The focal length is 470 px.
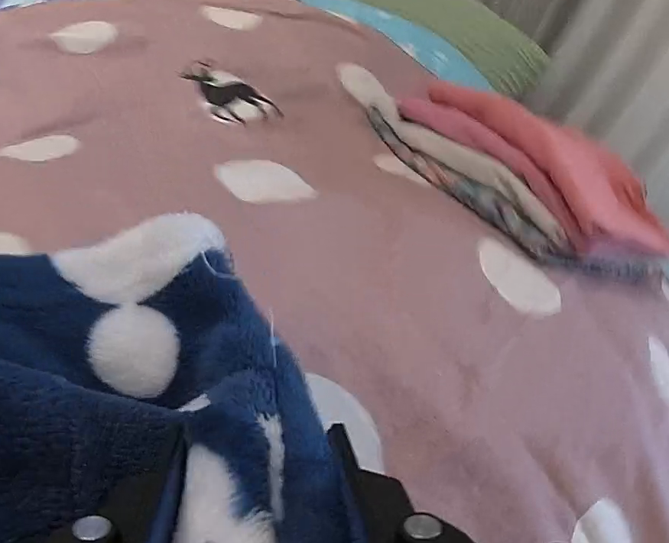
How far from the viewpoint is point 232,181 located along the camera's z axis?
0.29 metres

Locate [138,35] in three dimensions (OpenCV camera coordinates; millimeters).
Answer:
(-197, -260, 429)

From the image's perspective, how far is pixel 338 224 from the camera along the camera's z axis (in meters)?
0.28

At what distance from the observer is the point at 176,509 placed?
0.08 m

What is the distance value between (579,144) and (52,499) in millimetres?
491

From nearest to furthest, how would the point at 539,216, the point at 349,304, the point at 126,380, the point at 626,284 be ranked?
the point at 126,380 → the point at 349,304 → the point at 539,216 → the point at 626,284

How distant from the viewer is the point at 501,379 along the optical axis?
0.24m

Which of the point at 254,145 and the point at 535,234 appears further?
the point at 254,145

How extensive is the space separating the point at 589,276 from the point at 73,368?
0.37m

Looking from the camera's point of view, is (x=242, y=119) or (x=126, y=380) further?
(x=242, y=119)

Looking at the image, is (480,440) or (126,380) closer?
(126,380)

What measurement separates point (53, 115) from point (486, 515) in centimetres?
42.6

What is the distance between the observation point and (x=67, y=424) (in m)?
0.10

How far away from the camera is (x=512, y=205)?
36.5 centimetres

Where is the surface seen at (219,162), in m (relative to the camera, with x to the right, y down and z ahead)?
(-0.080, -0.079, 0.324)

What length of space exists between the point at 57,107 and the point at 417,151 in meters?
0.35

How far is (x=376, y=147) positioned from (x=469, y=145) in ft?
0.37

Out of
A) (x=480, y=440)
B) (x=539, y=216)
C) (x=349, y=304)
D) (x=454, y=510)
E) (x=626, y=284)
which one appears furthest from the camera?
(x=626, y=284)

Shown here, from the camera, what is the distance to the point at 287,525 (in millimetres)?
84

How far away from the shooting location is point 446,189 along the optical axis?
426 millimetres

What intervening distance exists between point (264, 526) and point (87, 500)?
0.05m

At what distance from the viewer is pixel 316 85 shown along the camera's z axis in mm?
517

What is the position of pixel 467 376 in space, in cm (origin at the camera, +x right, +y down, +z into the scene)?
(6.9, 5.1, 23.0)
